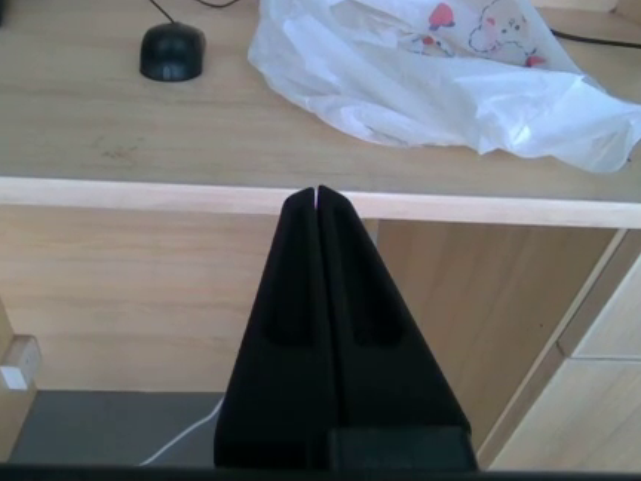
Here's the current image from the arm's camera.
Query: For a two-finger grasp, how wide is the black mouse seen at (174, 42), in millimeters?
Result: 49 millimeters
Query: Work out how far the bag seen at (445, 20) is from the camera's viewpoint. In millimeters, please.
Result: 475 millimeters
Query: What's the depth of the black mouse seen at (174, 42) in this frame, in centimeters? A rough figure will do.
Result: 38 centimeters
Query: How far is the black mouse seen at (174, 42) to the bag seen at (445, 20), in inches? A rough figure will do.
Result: 11 inches
